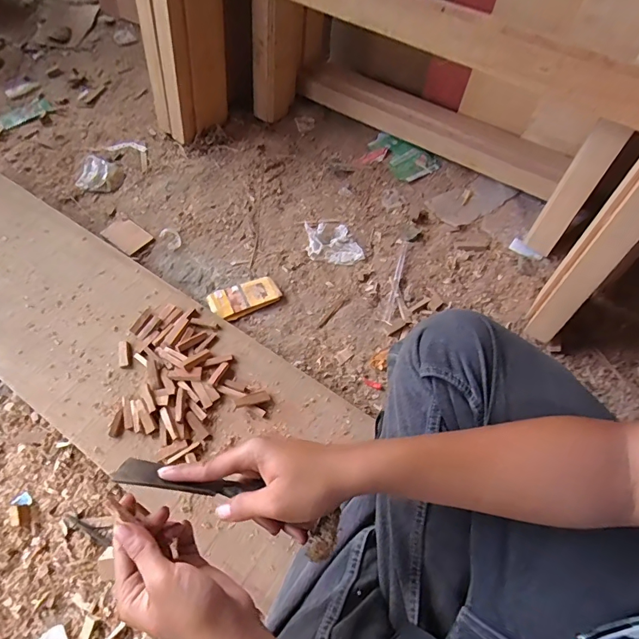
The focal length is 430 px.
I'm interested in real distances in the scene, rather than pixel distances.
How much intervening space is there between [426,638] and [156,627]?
0.739ft

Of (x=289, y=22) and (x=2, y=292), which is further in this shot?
(x=289, y=22)

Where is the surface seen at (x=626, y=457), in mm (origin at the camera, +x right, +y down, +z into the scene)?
(243, 109, 339)

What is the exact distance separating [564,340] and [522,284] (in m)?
0.132

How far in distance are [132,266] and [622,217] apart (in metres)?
0.757

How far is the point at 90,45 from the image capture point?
3.859ft

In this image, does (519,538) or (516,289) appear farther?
(516,289)

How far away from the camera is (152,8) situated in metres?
0.789

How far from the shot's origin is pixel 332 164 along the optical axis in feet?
3.198

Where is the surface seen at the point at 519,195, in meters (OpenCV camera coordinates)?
(0.424, -0.263, 0.920)

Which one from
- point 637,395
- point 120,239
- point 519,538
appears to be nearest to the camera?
point 519,538

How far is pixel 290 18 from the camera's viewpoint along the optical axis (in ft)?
2.832

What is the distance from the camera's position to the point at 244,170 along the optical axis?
0.947 metres

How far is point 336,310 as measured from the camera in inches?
30.29

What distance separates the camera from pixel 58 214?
2.648ft

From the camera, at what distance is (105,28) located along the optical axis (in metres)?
1.223

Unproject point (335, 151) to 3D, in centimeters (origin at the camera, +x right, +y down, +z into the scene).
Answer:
(3.7, -38.5, 99.1)

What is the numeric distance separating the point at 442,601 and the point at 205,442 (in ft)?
1.164

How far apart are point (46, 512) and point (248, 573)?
306 mm

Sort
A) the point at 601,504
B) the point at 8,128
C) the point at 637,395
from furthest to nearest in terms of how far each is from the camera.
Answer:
1. the point at 8,128
2. the point at 637,395
3. the point at 601,504

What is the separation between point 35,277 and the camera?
0.737m

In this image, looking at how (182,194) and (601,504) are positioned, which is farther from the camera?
(182,194)

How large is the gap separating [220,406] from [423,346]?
0.331m
